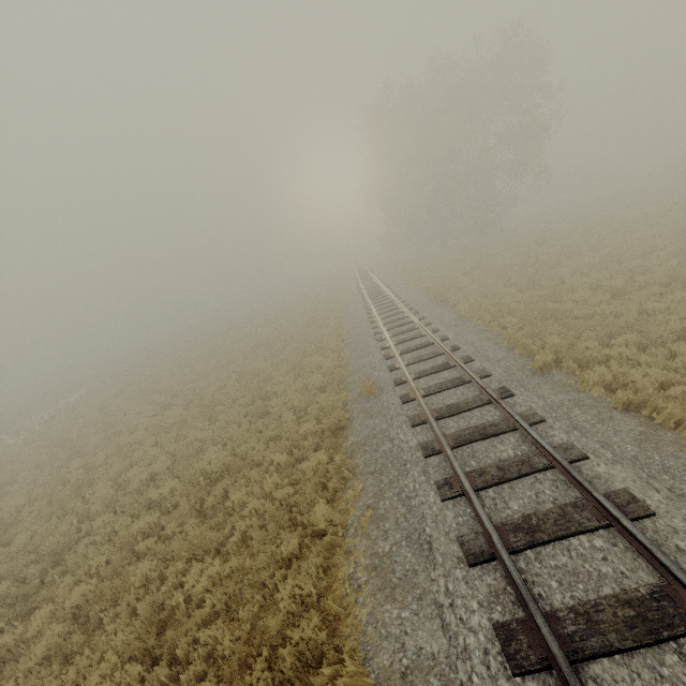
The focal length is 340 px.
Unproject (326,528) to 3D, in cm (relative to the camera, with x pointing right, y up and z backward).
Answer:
(-32, -360, -664)

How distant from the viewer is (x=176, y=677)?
5211 millimetres

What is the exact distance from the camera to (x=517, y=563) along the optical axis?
4484mm

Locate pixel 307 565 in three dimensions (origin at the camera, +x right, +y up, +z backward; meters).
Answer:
(-0.63, -3.91, -6.02)

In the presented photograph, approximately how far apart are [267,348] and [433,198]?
23729mm

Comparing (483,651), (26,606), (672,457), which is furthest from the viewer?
(26,606)

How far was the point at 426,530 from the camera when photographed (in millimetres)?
5496

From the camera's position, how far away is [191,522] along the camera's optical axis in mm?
8219

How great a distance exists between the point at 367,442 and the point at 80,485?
10.8 m

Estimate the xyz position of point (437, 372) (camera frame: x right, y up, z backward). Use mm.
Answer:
(2880, -895, -10414)

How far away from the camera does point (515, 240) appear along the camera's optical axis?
92.2 feet

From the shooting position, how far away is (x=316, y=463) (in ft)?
30.2

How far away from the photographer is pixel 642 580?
3854 millimetres

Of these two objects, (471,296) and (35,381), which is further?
(35,381)

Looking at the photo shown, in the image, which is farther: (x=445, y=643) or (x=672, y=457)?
(x=672, y=457)

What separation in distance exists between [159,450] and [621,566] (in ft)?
44.1

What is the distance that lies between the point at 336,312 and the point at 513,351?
17.8m

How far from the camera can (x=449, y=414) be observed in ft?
26.5

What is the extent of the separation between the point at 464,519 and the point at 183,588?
5236 millimetres

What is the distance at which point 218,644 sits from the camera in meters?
5.41

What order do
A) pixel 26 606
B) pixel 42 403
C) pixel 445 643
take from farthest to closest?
pixel 42 403 > pixel 26 606 > pixel 445 643

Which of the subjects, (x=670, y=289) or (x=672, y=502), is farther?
(x=670, y=289)

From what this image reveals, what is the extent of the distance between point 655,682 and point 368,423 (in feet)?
21.7
